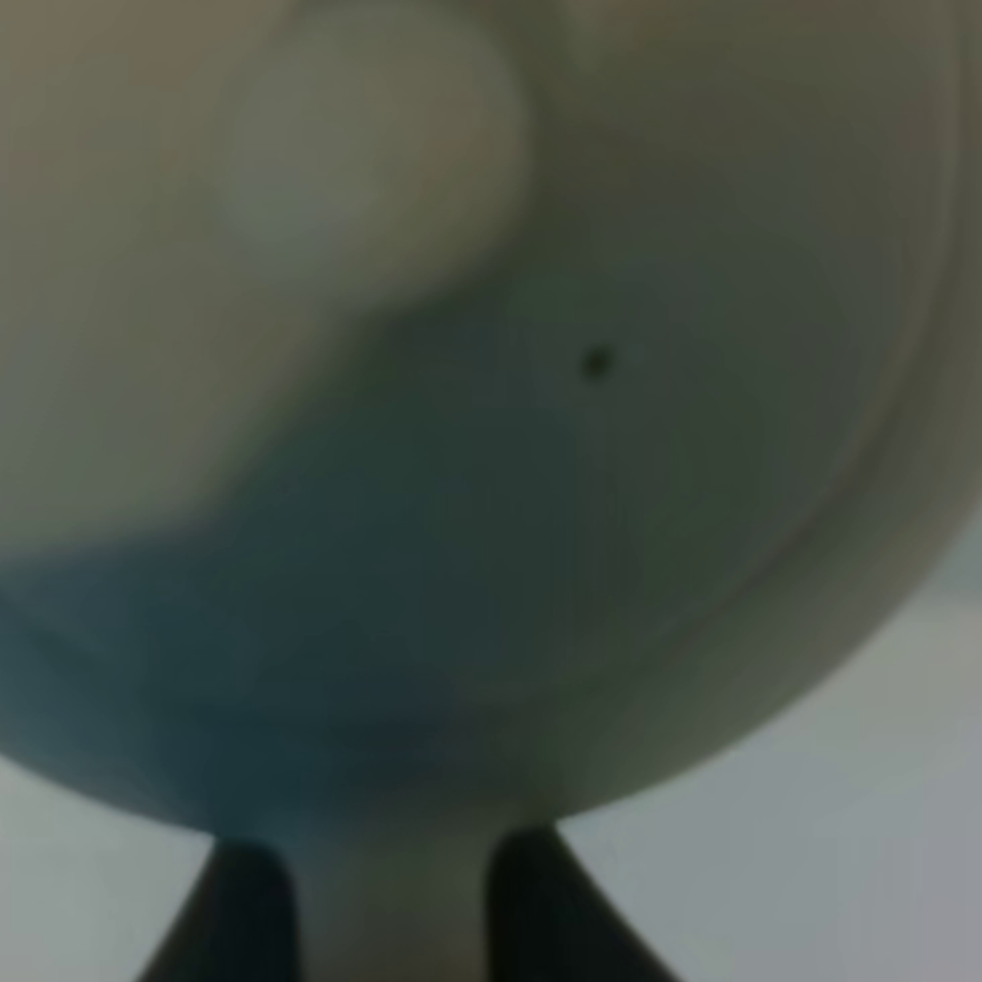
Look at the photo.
Tap the round knob on its side farthest from the flat lid. Does it scoot right or left as the camera sees it?
left

On the horizontal interval spanning the centers of the teapot and the flat lid, which end, right or left, is the flat lid at?
left

